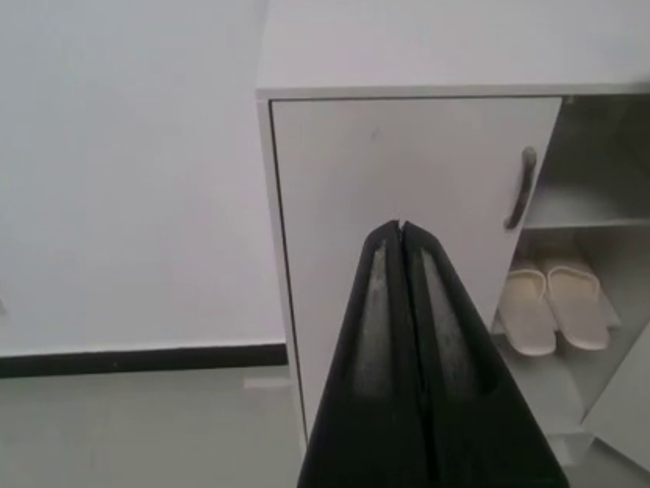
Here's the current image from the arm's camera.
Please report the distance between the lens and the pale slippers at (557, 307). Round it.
81cm

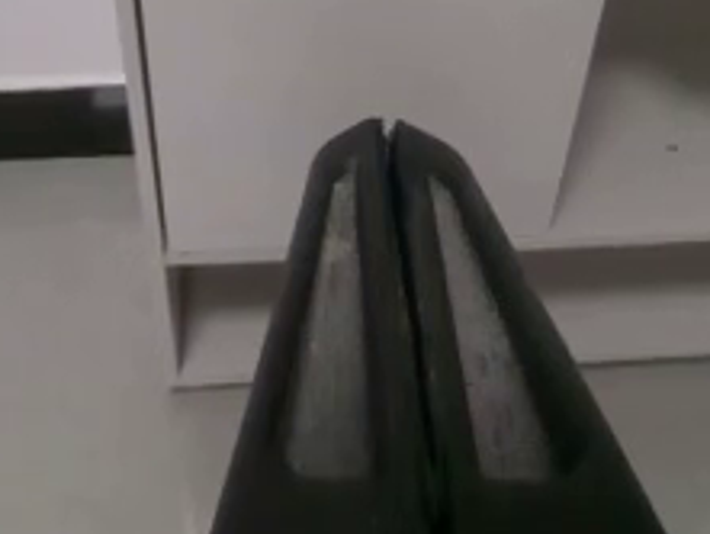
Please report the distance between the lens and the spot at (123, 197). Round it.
93cm

